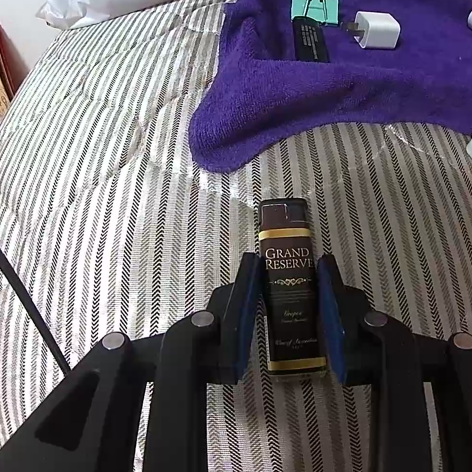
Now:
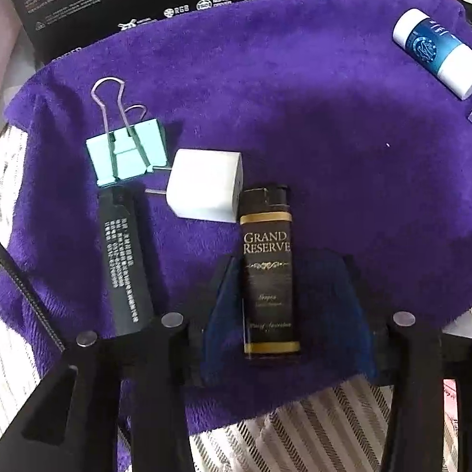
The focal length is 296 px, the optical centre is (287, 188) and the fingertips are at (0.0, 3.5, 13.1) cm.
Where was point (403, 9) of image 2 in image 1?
out of view
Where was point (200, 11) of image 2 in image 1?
out of view
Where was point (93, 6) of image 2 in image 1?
out of view
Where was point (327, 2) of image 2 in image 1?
out of view
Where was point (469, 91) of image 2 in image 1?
out of view
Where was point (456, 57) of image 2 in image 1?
out of view
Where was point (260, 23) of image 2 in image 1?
out of view
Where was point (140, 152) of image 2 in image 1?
[323, 11]
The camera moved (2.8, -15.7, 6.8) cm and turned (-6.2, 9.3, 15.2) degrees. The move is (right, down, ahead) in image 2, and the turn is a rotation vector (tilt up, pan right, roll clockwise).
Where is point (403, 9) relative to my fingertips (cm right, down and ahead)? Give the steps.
Same point in image 1: out of view, so can't triangulate
Depth ≈ 20.0 cm
Right of the camera ≈ 9.6 cm
Down from the camera ≈ -14.9 cm
Offset = (right, down, depth) − fingertips = (9.6, -14.9, 20.0) − (0.0, 3.5, 13.1) = (9.6, -18.4, 6.9) cm
Is that point where the fingertips would close? no
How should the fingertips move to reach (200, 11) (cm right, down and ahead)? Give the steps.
Same point in image 1: out of view, so can't triangulate
Depth ≈ 16.2 cm
Right of the camera ≈ -5.7 cm
Down from the camera ≈ -11.6 cm
Offset = (right, down, depth) − fingertips = (-5.7, -11.6, 16.2) − (0.0, 3.5, 13.1) = (-5.7, -15.1, 3.1) cm
Is that point where the fingertips would close? no
